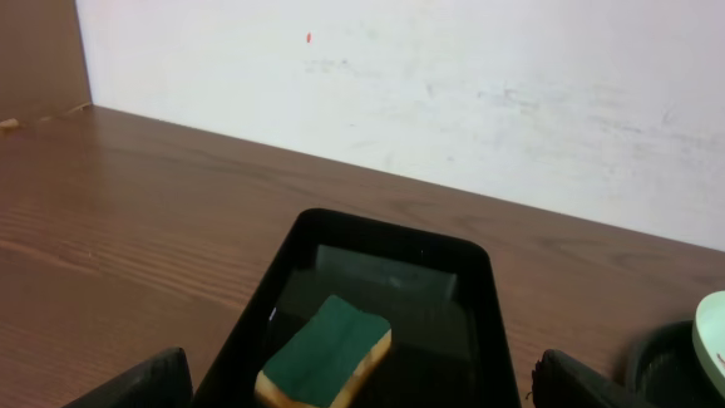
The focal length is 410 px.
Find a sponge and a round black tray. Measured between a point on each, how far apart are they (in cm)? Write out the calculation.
Sponge: at (311, 378), depth ≈ 25.4 cm
Round black tray: at (667, 381), depth ≈ 33.3 cm
Gap across the image ≈ 28.6 cm
Depth gap = 33.3 - 25.4 = 7.9 cm
Distance = √(gap across the image² + depth gap²) = √(28.6² + 7.9²) = 29.7 cm
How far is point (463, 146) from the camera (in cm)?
58.0
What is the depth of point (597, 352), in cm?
36.0
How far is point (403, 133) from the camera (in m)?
0.588
